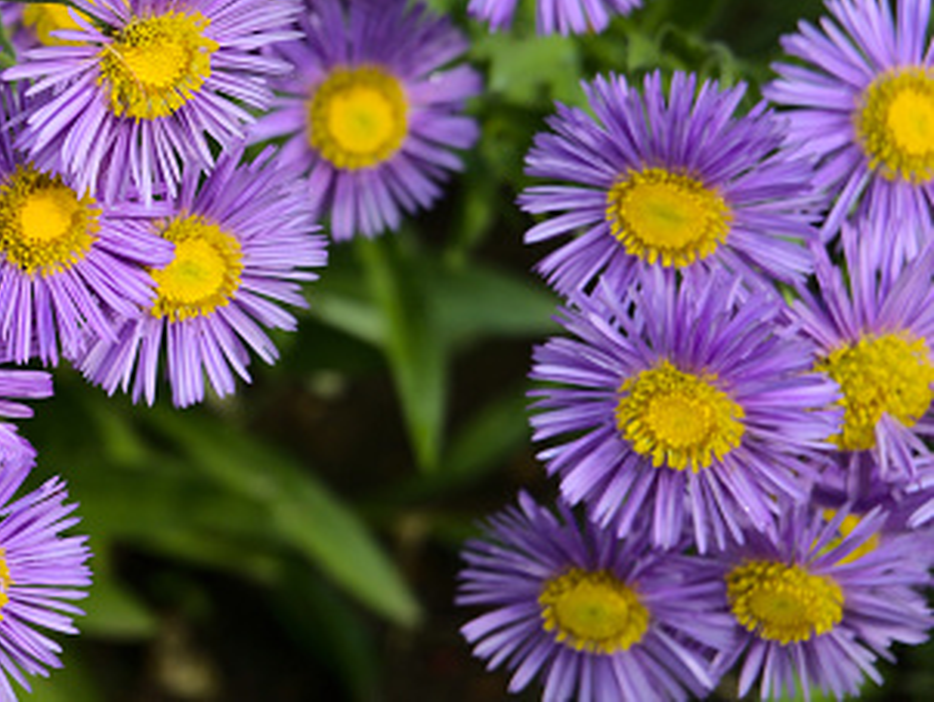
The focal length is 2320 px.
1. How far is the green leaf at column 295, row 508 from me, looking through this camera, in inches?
The depth is 13.4 in.
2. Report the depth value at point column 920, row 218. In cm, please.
It's roughly 27.2 cm from the lens.
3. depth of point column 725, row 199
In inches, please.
It's 10.2 in away.
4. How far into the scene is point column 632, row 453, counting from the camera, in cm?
That's 25.4 cm.
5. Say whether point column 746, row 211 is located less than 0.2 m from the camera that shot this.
no
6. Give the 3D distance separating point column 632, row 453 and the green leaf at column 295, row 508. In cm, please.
Roughly 9.4 cm in a straight line.
